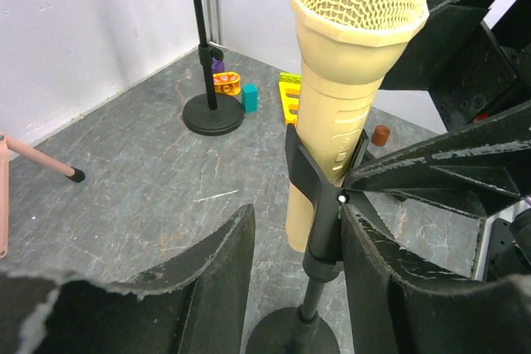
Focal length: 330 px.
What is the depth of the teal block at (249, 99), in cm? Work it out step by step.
Actual span ≈ 5.6 cm
Opposite edges: (249, 83), (249, 112)
Span in pixels = 112 − 83 = 29 px
Depth = focal length × actual span / span in pixels = 330 × 5.6 / 29 = 63.7 cm
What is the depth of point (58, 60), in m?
0.55
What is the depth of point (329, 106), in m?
0.14
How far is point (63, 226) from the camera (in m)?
0.46
